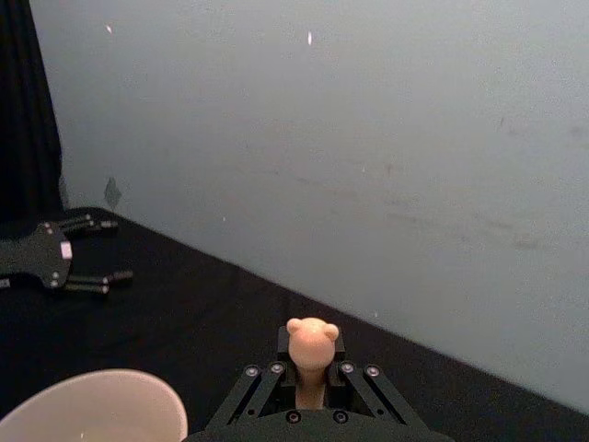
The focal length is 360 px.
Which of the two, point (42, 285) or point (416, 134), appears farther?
point (416, 134)

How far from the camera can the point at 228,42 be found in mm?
522

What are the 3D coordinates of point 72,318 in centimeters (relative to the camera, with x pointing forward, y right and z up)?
(46.6, -28.5, -12.6)

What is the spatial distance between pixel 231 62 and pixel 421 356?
48.1 centimetres

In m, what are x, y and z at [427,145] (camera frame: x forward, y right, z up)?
(0.410, 0.153, 0.086)

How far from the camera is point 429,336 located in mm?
474

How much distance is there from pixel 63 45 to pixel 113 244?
1.456ft

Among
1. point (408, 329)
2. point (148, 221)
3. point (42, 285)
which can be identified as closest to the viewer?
point (42, 285)

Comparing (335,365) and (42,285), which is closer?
(335,365)

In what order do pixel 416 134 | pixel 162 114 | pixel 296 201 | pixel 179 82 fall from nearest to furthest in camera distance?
pixel 416 134 < pixel 296 201 < pixel 179 82 < pixel 162 114

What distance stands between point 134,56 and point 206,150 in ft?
0.74

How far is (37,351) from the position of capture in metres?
0.41

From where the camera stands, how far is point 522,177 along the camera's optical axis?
0.37 m

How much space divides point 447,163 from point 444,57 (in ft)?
0.36

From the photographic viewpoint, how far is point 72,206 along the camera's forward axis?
0.92 m

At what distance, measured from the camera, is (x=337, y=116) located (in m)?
0.46

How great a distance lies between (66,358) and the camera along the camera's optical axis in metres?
0.40

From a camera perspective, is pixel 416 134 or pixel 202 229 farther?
pixel 202 229

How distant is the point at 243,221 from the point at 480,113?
0.38m

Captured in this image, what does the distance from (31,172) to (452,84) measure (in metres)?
0.90

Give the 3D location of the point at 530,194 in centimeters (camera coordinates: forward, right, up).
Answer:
(36.8, 24.4, 2.7)

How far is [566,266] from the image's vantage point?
36.8 centimetres

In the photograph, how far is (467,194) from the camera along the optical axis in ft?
1.32
